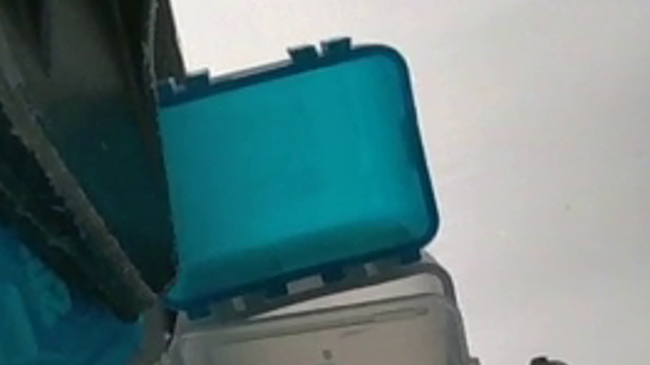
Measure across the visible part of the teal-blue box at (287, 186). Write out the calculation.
Real span: about 2.7 cm
Edges: (260, 68), (309, 276)
Span in pixels = sqrt((309 - 260)^2 + (276 - 68)^2) = 214 px
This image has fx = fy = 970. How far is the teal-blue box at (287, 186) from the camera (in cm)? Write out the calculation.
Distance = focal length * real span / span in pixels = 970 * 2.7 / 214 = 12.2 cm
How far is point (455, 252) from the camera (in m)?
0.351
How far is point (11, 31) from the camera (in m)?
0.082
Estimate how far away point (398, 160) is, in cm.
12.0
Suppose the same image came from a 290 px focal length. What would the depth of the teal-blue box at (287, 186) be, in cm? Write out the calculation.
Distance = focal length * real span / span in pixels = 290 * 2.7 / 214 = 3.7 cm
